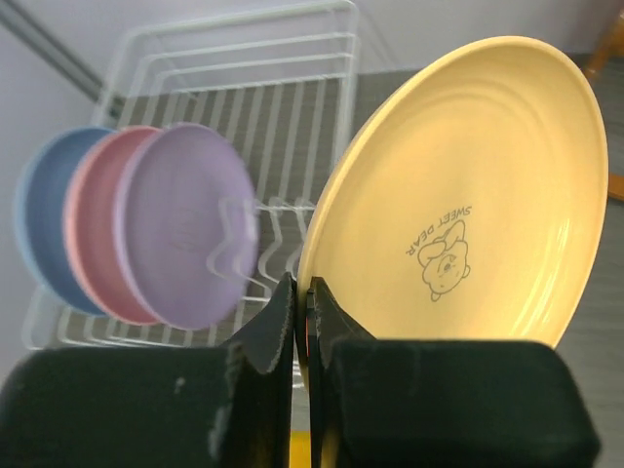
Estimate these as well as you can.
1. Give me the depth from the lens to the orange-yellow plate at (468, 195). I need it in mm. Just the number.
187
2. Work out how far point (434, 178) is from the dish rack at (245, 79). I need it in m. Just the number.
0.450
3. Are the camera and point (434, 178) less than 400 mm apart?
yes
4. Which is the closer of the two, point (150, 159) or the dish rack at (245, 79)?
point (150, 159)
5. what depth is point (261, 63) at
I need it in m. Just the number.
0.512
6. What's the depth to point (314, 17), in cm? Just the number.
44.2
